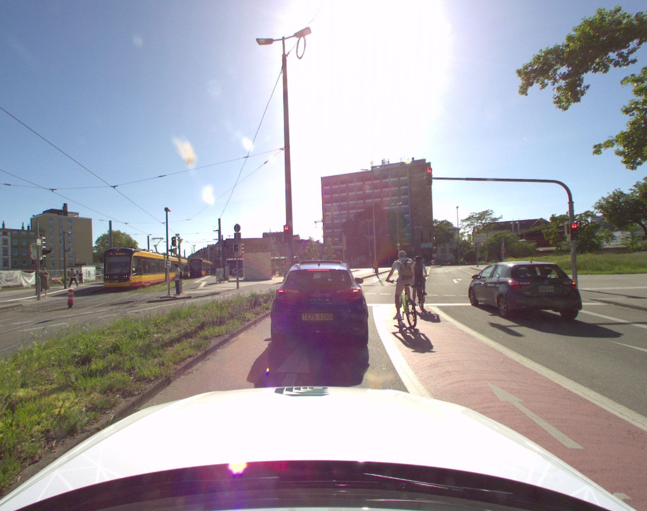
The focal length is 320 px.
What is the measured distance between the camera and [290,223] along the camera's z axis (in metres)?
15.1

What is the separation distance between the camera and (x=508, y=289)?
883 cm

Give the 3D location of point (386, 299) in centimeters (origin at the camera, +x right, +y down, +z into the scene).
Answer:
(244, 177, 1333)

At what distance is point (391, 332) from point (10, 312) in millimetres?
15463

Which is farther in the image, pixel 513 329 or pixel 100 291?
pixel 100 291

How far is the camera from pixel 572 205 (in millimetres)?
16685

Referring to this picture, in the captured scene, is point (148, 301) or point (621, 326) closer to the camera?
point (621, 326)

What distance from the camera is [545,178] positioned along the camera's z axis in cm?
1661

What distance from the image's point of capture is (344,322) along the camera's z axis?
18.3 ft

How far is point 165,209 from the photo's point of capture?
16339 mm

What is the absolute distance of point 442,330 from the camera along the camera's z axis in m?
7.44

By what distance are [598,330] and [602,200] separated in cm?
5319

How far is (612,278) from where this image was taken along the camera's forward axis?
20.5 meters

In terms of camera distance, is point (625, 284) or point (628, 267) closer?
point (625, 284)

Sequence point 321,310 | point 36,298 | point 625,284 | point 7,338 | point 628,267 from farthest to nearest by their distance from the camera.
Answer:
point 628,267, point 36,298, point 625,284, point 7,338, point 321,310

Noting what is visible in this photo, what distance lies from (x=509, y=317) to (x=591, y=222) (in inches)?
3640

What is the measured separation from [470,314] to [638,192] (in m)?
51.1

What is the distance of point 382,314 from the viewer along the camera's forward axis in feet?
31.2

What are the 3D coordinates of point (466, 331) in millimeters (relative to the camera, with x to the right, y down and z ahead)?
(3077, 1635, 7368)

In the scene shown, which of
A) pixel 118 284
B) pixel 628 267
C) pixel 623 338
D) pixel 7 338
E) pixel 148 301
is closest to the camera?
pixel 623 338

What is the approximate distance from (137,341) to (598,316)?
36.4ft

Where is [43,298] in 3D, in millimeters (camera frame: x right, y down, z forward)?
(-17620, 2629, 18811)

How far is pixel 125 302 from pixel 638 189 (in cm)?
5814
